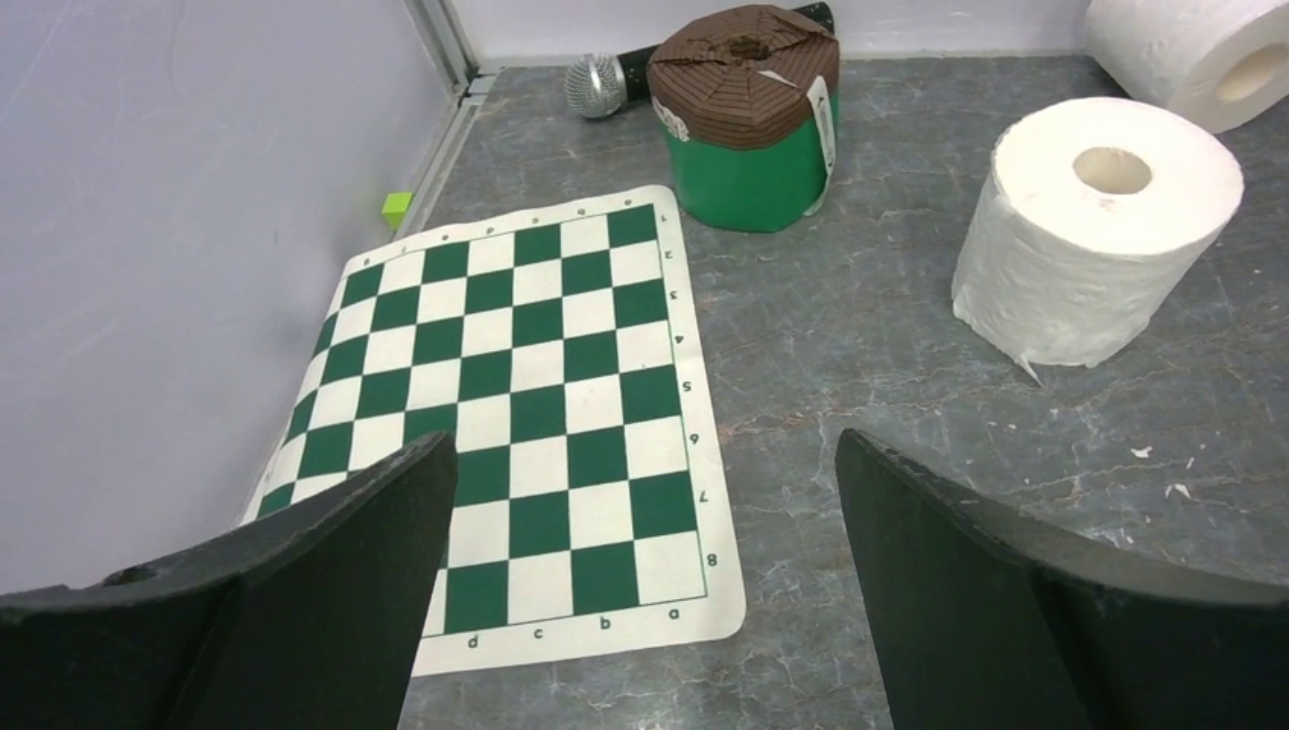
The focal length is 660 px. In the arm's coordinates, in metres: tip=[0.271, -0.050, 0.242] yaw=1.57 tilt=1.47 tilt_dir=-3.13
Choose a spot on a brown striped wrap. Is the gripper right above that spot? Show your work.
Brown striped wrap: at (741, 110)
Going straight down, the gripper lands at: (713, 648)
Error right in the picture ~ 0.040 m
Error up in the picture ~ 0.276 m
Picture right, in the arm's axes = (cos(yaw), sin(yaw)) = (cos(1.57), sin(1.57)) = (0.001, 1.000)
Picture up, in the arm's axes = (-sin(yaw), cos(yaw)) = (-1.000, 0.001)
Move = error right * picture right + error up * picture up = 0.040 * (0.001, 1.000) + 0.276 * (-1.000, 0.001) = (-0.276, 0.040) m
New position = tip + move = (0.271, -0.050) + (-0.276, 0.040) = (-0.005, -0.010) m
Length of the move = sqrt((-0.276)**2 + 0.040**2) = 0.279 m
Lined up (within 0.02 m)? 0.279 >= 0.02, so no
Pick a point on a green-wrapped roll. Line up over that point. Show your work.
Green-wrapped roll: at (745, 69)
Going straight down, the gripper lands at: (713, 648)
Error right in the picture ~ 0.045 m
Error up in the picture ~ 0.313 m
Picture right, in the arm's axes = (cos(yaw), sin(yaw)) = (cos(1.57), sin(1.57)) = (0.001, 1.000)
Picture up, in the arm's axes = (-sin(yaw), cos(yaw)) = (-1.000, 0.001)
Move = error right * picture right + error up * picture up = 0.045 * (0.001, 1.000) + 0.313 * (-1.000, 0.001) = (-0.313, 0.045) m
New position = tip + move = (0.271, -0.050) + (-0.313, 0.045) = (-0.042, -0.005) m
Length of the move = sqrt((-0.313)**2 + 0.045**2) = 0.316 m
Already lined up (within 0.02 m)? 0.316 >= 0.02, so no
